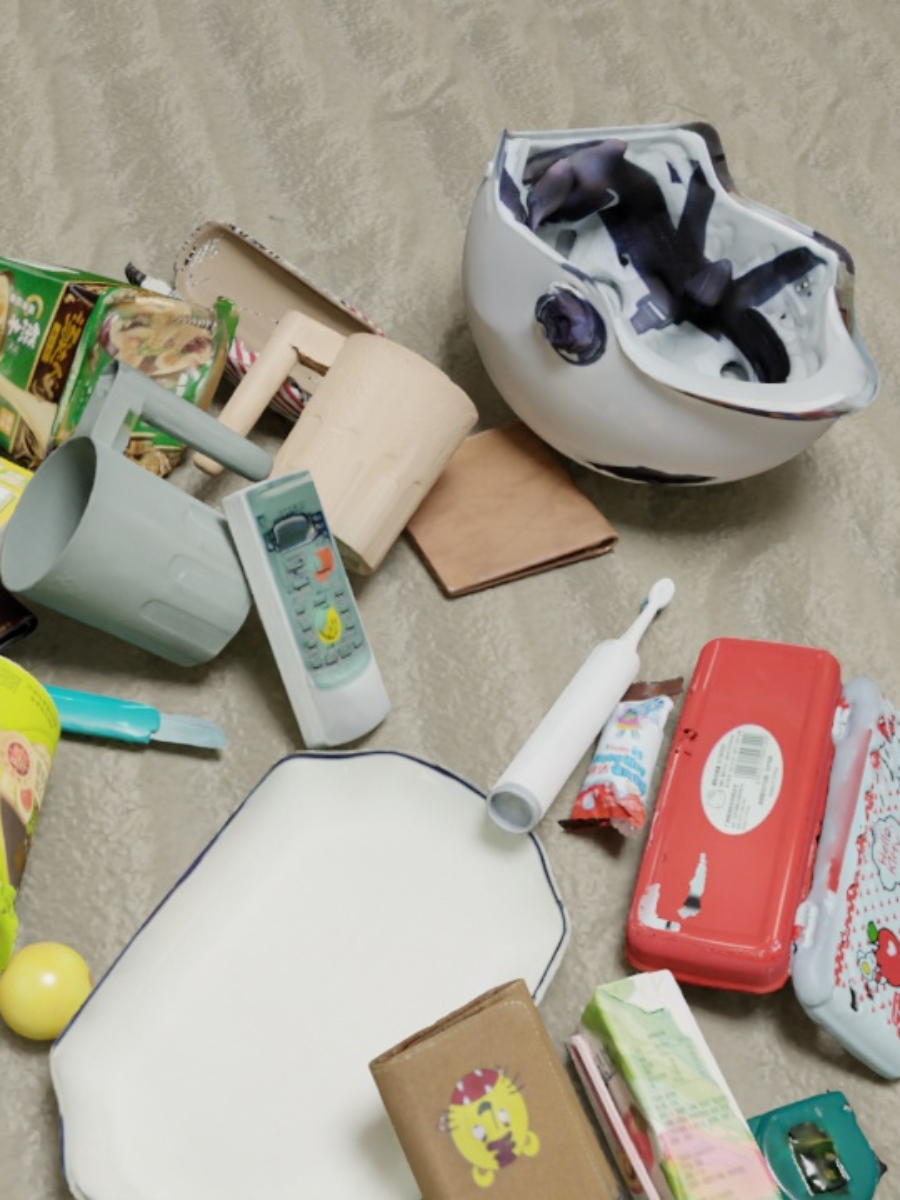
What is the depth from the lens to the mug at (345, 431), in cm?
82.7
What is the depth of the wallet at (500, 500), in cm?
88.2
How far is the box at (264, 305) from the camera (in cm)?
91.5
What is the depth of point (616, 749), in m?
0.758
